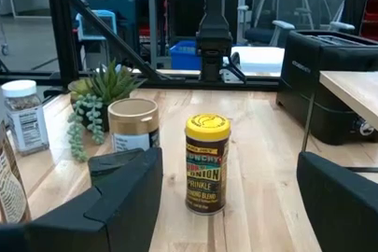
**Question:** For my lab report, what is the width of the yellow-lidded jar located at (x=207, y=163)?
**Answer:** 44 mm.

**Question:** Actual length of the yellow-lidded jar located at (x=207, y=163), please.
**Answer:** 116 mm.

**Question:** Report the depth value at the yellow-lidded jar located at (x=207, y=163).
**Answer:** 325 mm.

